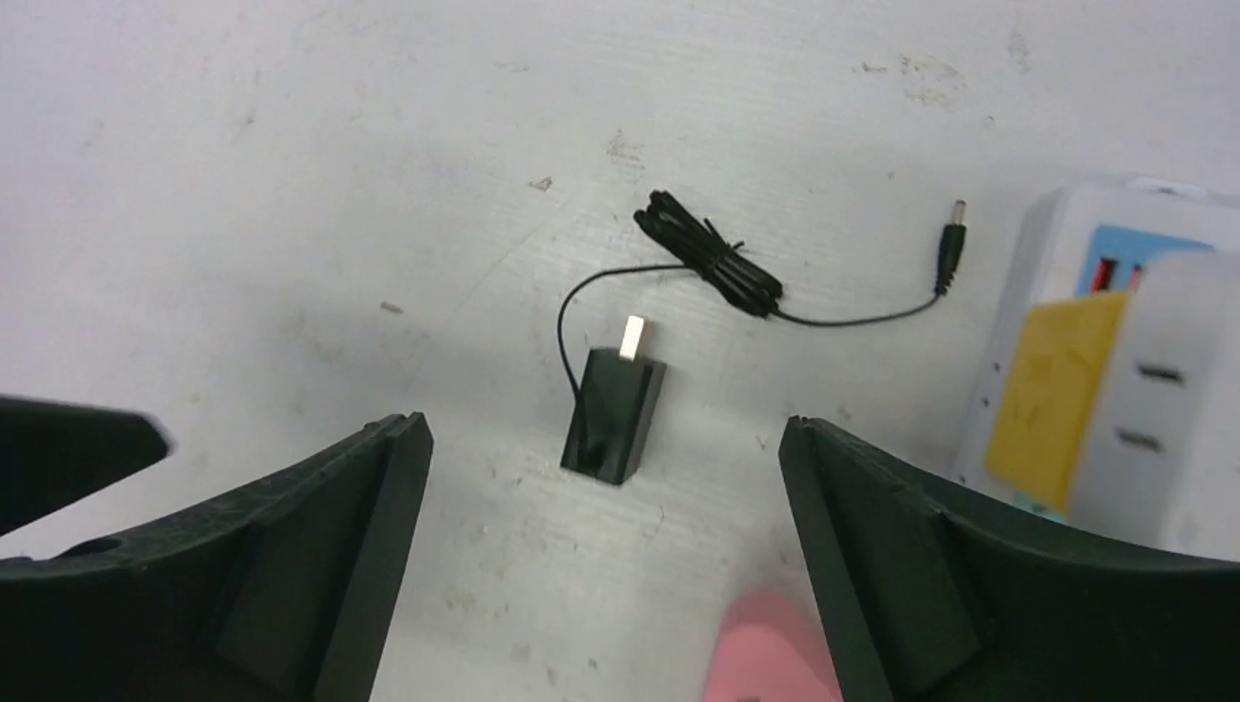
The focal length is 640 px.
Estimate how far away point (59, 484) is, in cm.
16.6
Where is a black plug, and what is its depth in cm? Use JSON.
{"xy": [622, 379], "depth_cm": 23.7}
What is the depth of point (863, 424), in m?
0.250
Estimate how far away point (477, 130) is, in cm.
28.6
